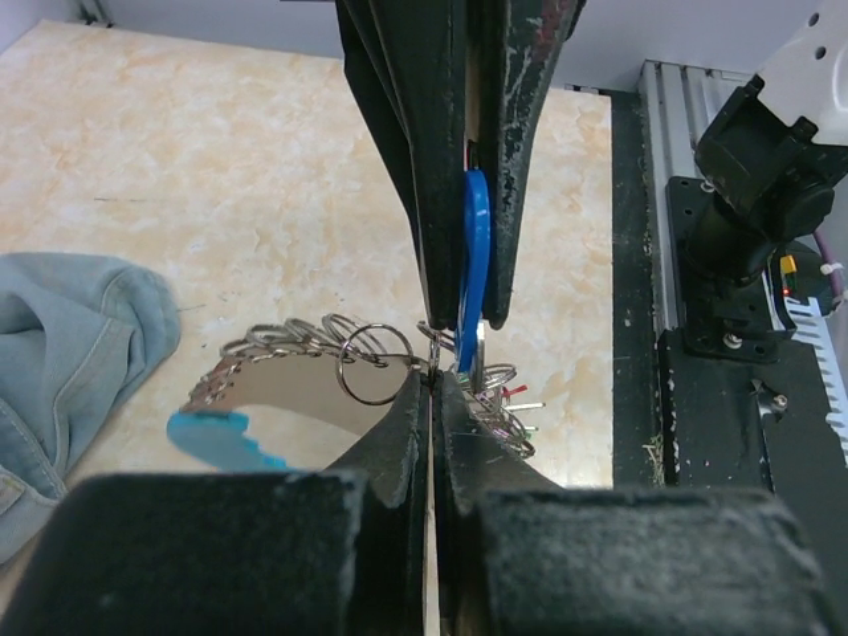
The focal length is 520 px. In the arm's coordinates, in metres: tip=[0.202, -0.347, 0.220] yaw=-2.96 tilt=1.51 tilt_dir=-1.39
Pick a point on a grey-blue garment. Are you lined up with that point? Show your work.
Grey-blue garment: at (89, 323)
Spot straight below the gripper: (434, 385)
Error right in the image ≈ -0.228 m
Error up in the image ≈ 0.119 m
Image right, in the arm's axes = (cos(yaw), sin(yaw)) = (cos(-2.96), sin(-2.96)) = (-0.984, -0.181)
Image up, in the arm's axes = (-sin(yaw), cos(yaw)) = (0.181, -0.984)
Move = error right × image right + error up × image up = -0.228 × (-0.984, -0.181) + 0.119 × (0.181, -0.984) = (0.246, -0.076) m
Goal = tip + move = (0.202, -0.347) + (0.246, -0.076) = (0.448, -0.423) m
Length of the move = √(0.246² + (-0.076)²) = 0.257 m
Lined up (within 0.02 m)? 0.257 ≥ 0.02, so no
